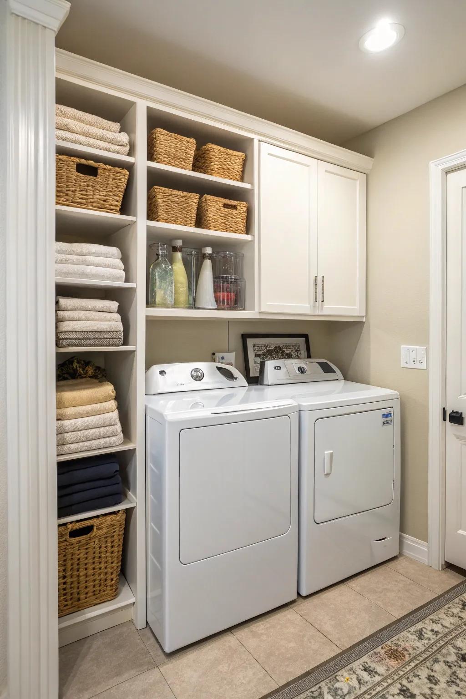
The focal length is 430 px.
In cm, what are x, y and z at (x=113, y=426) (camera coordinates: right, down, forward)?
(-50, 32, 178)

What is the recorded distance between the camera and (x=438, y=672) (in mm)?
1607

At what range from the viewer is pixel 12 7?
4.38ft

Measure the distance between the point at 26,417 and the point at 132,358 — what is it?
58cm

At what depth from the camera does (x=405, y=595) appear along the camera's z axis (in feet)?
6.78

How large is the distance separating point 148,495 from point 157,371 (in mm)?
570

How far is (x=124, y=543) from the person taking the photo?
6.66 feet

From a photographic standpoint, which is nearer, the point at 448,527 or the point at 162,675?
the point at 162,675

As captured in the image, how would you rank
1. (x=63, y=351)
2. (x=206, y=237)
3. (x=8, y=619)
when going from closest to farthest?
(x=8, y=619) < (x=63, y=351) < (x=206, y=237)

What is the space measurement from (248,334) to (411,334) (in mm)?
942

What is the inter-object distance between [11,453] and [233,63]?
1.91 m

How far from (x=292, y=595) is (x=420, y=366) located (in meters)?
1.35

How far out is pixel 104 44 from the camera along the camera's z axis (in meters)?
1.85

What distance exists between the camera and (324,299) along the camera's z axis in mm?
2443

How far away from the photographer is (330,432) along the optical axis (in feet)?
6.73

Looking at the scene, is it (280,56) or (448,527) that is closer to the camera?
(280,56)

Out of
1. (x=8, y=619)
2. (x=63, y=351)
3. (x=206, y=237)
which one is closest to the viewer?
(x=8, y=619)

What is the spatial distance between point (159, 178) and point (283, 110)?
0.91 meters

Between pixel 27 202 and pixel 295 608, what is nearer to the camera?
pixel 27 202

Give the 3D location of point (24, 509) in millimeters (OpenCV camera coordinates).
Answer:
(-665, 510, 1356)

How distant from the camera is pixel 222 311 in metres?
2.09

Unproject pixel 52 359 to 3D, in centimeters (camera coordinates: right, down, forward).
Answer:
(-60, 3, 143)

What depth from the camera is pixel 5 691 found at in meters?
1.39
